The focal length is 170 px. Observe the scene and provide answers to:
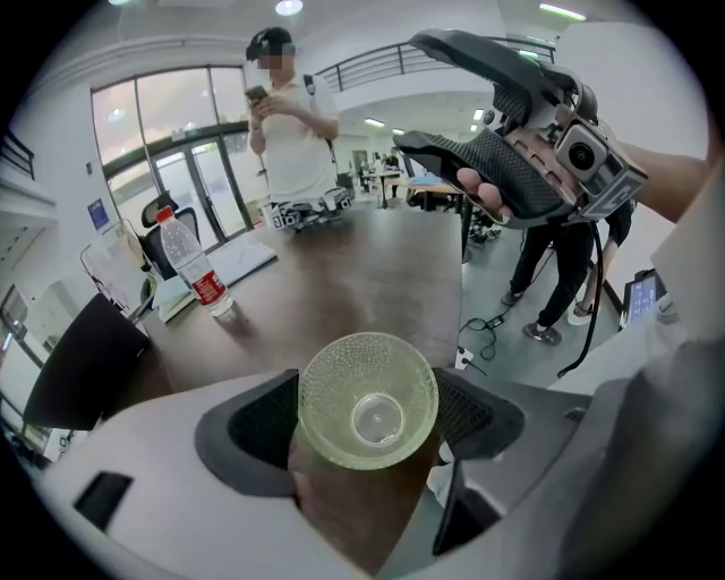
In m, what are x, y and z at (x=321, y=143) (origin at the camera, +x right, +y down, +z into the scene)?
(-0.206, -0.677, 0.656)

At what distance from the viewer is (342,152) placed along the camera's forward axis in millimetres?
4668

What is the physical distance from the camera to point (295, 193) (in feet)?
2.408

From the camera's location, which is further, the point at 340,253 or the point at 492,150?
the point at 340,253

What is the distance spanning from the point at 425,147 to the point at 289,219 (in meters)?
0.541

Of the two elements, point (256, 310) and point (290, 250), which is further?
point (290, 250)

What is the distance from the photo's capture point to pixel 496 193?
0.087 m

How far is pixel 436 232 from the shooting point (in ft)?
1.447

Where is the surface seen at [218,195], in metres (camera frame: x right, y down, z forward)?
(-3.190, -1.984, 2.778)

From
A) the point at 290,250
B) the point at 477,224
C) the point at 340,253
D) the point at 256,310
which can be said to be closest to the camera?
the point at 256,310

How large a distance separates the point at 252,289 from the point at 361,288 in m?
0.249

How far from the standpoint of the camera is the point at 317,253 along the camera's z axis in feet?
1.406

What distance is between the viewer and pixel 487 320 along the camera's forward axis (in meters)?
1.063

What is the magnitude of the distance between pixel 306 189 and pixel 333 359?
847 millimetres

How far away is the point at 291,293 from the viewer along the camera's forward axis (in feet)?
1.019

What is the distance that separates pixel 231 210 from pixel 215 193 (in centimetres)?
52.9

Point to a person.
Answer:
[288,126]

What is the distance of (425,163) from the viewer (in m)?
0.107
